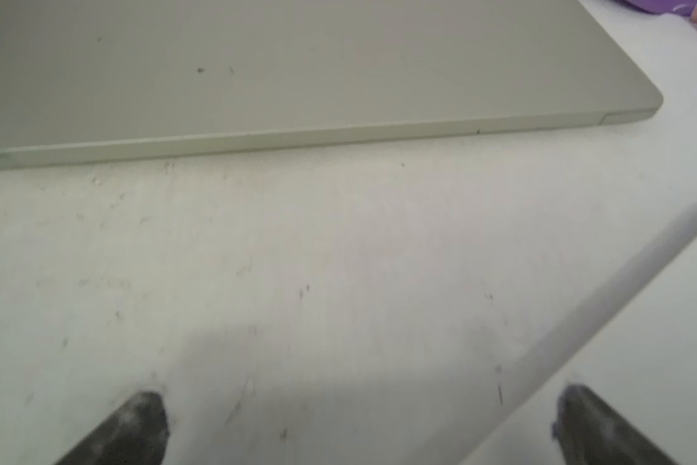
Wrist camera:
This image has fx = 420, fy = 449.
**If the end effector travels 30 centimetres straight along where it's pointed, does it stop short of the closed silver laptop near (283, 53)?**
no

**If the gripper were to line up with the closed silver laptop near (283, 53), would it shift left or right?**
left

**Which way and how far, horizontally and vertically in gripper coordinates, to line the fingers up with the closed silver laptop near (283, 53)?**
left: 3.5 centimetres, then up: 4.8 centimetres

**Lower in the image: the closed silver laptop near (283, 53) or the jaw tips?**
the jaw tips

